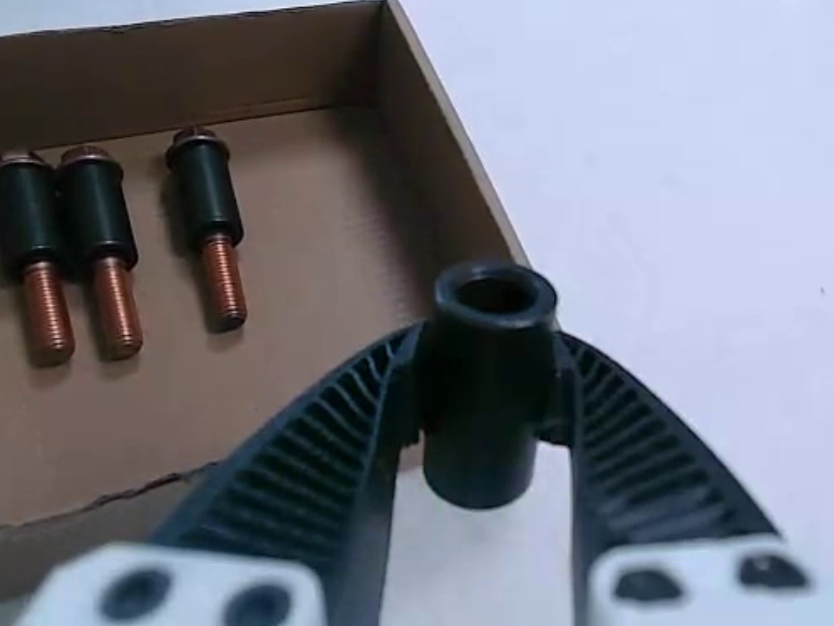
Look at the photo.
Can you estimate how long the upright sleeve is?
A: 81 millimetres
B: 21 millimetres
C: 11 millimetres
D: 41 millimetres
D
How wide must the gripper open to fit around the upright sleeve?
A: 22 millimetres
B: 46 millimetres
A
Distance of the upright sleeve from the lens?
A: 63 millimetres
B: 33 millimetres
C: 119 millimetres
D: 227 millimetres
C
